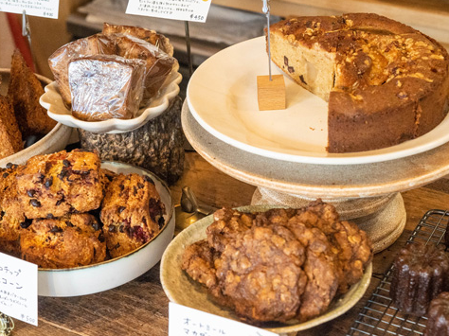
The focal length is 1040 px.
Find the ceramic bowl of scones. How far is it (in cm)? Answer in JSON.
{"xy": [77, 220], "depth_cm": 94.8}
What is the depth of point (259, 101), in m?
1.055
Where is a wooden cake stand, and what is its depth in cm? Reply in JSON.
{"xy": [340, 182], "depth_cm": 93.5}
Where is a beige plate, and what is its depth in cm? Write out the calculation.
Location: (206, 303)
Edge pixels: (160, 265), (346, 310)
Apparent span = sqrt((346 - 160)^2 + (310 - 265)^2) = 191 px
Real span: about 16.5 cm
Distance = focal length * real span / apparent span = 1040 * 16.5 / 191 = 89.8 cm
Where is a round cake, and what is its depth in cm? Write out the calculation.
Location: (366, 76)
Edge pixels: (271, 32), (447, 112)
Apparent span = sqrt((447 - 271)^2 + (112 - 32)^2) = 193 px
Real span: about 20.0 cm
Distance = focal length * real span / apparent span = 1040 * 20.0 / 193 = 107.8 cm
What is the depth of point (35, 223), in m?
0.943
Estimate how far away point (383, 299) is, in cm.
94.7
